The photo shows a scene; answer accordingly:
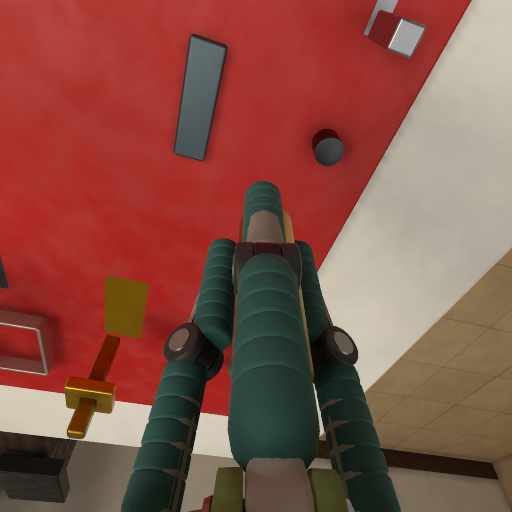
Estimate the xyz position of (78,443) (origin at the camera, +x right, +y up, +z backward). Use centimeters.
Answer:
(-111.1, -117.4, -210.2)

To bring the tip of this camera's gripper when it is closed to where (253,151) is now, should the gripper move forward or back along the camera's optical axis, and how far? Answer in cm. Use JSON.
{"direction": "forward", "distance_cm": 18.9}

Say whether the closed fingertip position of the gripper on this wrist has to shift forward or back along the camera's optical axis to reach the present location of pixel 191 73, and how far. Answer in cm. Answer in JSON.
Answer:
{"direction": "forward", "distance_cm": 14.0}

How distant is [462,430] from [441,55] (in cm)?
288.8

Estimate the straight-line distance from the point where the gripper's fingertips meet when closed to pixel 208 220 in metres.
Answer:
0.249

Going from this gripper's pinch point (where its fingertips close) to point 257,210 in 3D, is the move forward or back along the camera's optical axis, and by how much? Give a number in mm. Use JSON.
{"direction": "back", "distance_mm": 24}

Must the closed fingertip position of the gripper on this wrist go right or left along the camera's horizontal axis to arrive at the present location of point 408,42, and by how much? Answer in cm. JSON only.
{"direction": "right", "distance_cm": 9.1}

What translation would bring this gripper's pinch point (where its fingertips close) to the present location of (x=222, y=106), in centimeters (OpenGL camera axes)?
(-3.1, 12.9, -16.3)

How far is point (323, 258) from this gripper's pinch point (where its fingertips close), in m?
0.287

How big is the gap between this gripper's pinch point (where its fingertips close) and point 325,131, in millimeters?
211

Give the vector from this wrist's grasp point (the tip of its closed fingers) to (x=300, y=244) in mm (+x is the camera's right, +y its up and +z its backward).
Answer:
(16, 3, -8)

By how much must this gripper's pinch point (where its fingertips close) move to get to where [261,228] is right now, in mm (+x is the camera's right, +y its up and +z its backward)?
(0, 6, 36)

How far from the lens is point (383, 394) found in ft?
6.829

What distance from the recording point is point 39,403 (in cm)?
66.6

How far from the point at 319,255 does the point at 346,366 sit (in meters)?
0.307

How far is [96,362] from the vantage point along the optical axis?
39.4cm

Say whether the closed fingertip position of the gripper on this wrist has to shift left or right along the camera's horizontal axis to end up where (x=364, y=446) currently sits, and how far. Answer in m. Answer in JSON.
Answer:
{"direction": "right", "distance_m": 0.026}

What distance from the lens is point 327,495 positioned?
0.039 m

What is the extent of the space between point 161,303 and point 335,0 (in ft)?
1.249

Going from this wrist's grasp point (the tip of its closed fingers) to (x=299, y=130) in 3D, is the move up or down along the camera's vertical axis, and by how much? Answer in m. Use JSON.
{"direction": "up", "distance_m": 0.113}
